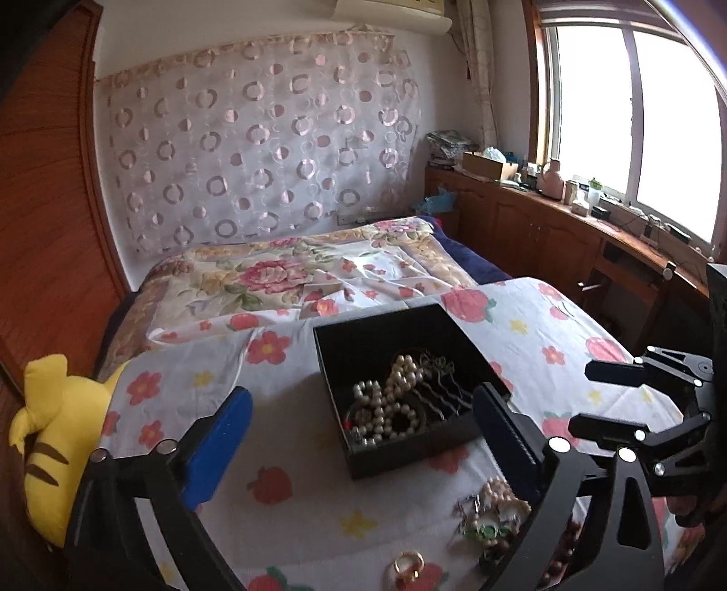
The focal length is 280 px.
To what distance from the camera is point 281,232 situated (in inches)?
76.43

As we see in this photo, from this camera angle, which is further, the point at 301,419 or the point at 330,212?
the point at 330,212

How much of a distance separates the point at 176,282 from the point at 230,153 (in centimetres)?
110.0

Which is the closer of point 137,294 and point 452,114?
point 137,294

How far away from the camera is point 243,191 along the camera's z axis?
1664 mm

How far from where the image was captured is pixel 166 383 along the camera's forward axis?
25.6cm

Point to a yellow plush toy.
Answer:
[45, 450]

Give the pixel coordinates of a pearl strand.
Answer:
[500,495]

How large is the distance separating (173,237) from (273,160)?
897 mm

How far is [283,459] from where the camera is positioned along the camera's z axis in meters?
0.199

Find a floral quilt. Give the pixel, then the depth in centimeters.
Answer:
[281,273], 102.1 centimeters

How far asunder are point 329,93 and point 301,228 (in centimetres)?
103.0

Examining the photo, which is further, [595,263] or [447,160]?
[447,160]

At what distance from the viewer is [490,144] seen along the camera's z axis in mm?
1661

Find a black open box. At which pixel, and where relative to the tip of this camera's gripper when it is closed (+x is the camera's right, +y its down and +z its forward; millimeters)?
(409,455), offset (34, 70, 49)

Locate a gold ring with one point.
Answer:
(409, 563)

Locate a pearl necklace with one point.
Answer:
(379,413)

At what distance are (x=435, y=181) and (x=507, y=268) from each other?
35.81 inches

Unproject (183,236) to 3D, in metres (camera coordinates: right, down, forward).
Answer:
(-1.278, -0.522, 1.647)

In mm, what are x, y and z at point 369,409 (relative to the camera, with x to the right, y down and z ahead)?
(6, 85, 226)

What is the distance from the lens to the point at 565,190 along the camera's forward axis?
1191 millimetres

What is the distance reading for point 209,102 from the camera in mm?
1219

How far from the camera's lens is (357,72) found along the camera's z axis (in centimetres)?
142.0
